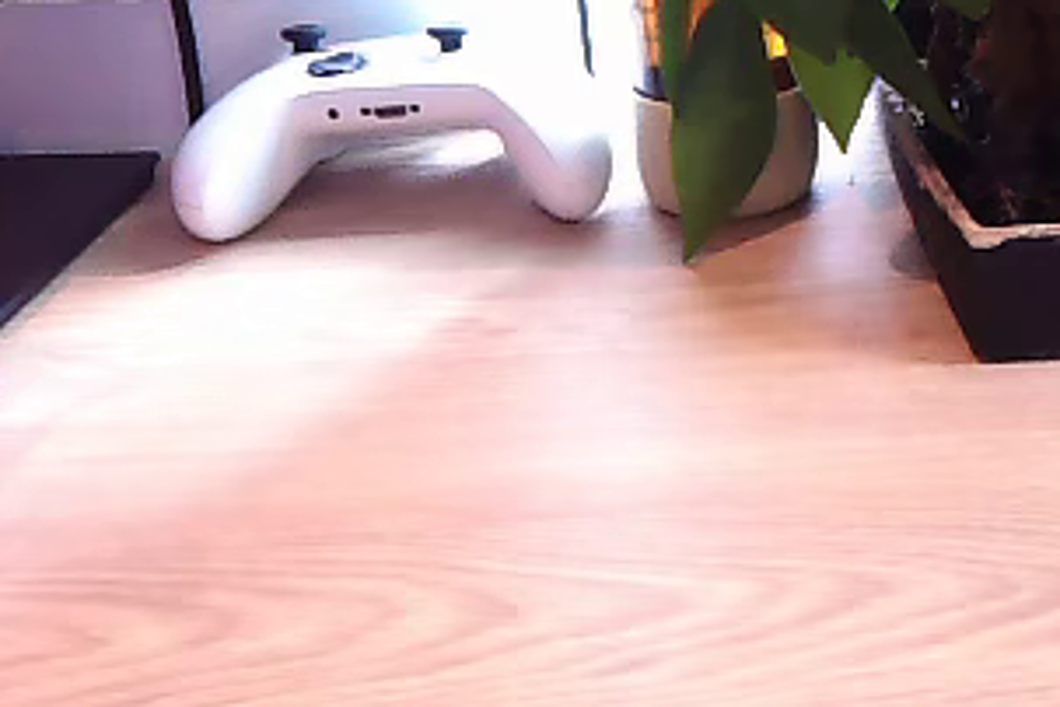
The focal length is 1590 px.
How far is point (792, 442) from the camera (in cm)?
42.0
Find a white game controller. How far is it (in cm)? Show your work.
Pixel: (323, 103)
Edges: (186, 137), (599, 112)
Apparent size = sqrt((599 - 186)^2 + (137 - 112)^2) = 414 px
Physical size: about 14.5 cm
Depth = focal length * physical size / apparent size = 1590 * 14.5 / 414 = 55.7 cm
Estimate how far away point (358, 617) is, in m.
0.371
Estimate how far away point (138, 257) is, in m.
0.560
